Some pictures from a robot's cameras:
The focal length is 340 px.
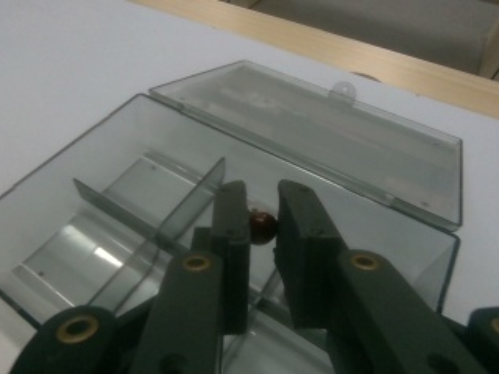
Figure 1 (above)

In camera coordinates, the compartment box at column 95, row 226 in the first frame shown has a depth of 18.9 centimetres.
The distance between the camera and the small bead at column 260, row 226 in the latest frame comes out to 9.4 centimetres.
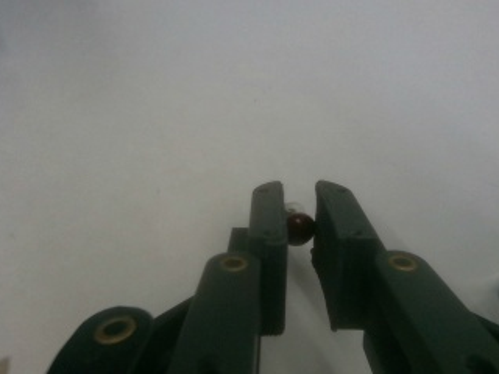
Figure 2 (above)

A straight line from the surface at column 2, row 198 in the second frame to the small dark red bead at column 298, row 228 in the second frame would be 12.7 centimetres long.
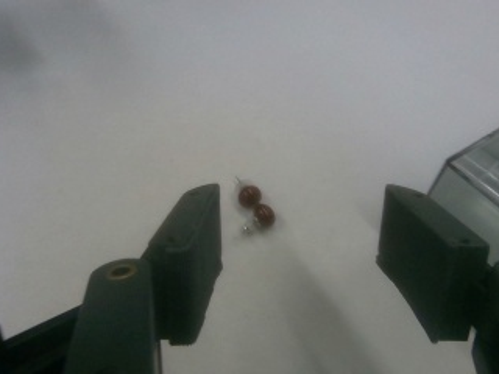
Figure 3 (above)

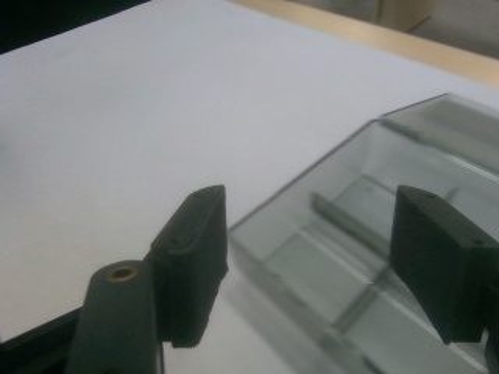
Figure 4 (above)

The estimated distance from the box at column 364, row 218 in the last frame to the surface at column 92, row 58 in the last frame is 36.3 centimetres.
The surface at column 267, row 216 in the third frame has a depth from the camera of 15.8 centimetres.
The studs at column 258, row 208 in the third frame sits 16.1 centimetres from the camera.
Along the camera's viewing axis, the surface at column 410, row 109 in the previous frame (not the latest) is 20.3 centimetres out.
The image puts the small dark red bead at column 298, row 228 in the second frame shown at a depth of 9.2 centimetres.
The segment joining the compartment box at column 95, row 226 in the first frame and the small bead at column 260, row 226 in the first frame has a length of 13.2 centimetres.
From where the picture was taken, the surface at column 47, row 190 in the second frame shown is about 14.6 centimetres away.
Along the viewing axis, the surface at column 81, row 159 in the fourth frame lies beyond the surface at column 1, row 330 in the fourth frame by 9.0 centimetres.
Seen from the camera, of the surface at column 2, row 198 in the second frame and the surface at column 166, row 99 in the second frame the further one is the surface at column 166, row 99 in the second frame.
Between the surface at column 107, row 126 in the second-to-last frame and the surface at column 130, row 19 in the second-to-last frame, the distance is 12.6 centimetres.
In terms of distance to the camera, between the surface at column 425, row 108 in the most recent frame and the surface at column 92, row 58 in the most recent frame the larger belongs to the surface at column 92, row 58 in the most recent frame.
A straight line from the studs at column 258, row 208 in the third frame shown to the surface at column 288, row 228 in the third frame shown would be 1.7 centimetres long.
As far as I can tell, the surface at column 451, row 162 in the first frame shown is 24.0 centimetres from the camera.
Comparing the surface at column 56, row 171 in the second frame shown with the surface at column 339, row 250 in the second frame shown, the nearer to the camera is the surface at column 339, row 250 in the second frame shown.
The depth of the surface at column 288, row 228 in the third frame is 15.8 centimetres.
